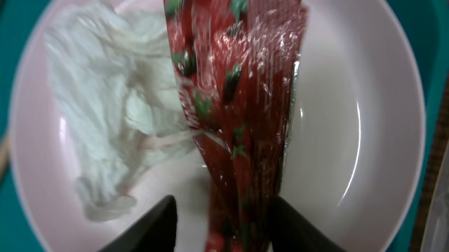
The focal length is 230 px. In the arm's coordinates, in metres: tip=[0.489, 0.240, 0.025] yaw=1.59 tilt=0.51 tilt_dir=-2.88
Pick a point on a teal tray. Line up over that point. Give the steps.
Teal tray: at (423, 15)
Where the gripper would land: (223, 205)
Offset right in the image ≈ 0.087 m
Offset up in the image ≈ 0.083 m
Image right, in the arm's axes = (cos(yaw), sin(yaw)) = (cos(1.59), sin(1.59)) = (-0.019, 1.000)
Image up, in the arm's axes = (-sin(yaw), cos(yaw)) = (-1.000, -0.019)
Move = offset right × image right + offset up × image up = 0.087 × (-0.019, 1.000) + 0.083 × (-1.000, -0.019) = (-0.085, 0.085) m
Target = tip + move = (0.489, 0.240) + (-0.085, 0.085) = (0.404, 0.325) m
Distance to move = √((-0.085)² + 0.085²) = 0.120 m
Lined up before the move (within 0.02 m)? 0.120 ≥ 0.02, so no
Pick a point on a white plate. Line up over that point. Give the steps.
White plate: at (354, 161)
Where the gripper would land: (223, 205)
Offset right in the image ≈ 0.056 m
Offset up in the image ≈ 0.019 m
Image right, in the arm's axes = (cos(yaw), sin(yaw)) = (cos(1.59), sin(1.59)) = (-0.019, 1.000)
Image up, in the arm's axes = (-sin(yaw), cos(yaw)) = (-1.000, -0.019)
Move = offset right × image right + offset up × image up = 0.056 × (-0.019, 1.000) + 0.019 × (-1.000, -0.019) = (-0.020, 0.056) m
Target = tip + move = (0.489, 0.240) + (-0.020, 0.056) = (0.469, 0.296) m
Distance to move = √((-0.020)² + 0.056²) = 0.059 m
Lined up before the move (within 0.02 m)? 0.059 ≥ 0.02, so no
